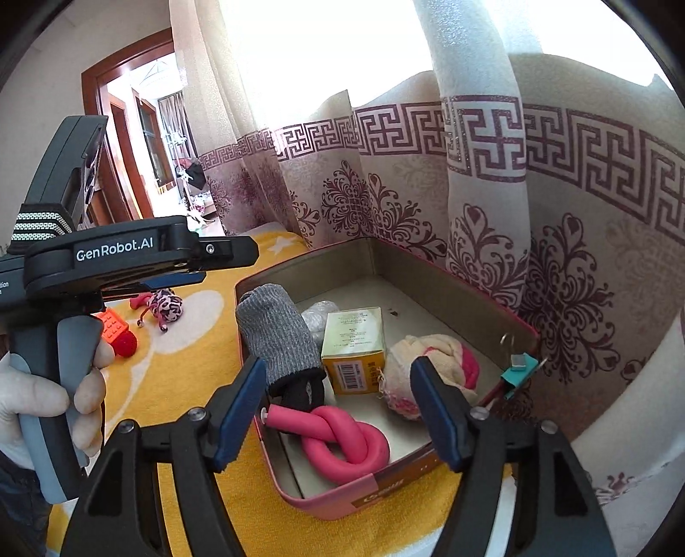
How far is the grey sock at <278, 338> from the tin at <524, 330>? Around 171 mm
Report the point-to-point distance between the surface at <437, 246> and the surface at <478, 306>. Around 90 mm
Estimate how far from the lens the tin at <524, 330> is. Around 141 mm
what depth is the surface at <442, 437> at Around 71 mm
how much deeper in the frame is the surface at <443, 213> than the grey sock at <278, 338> Around 51 mm
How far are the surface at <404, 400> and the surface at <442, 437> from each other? Around 80 mm
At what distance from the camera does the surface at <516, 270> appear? Around 143 mm
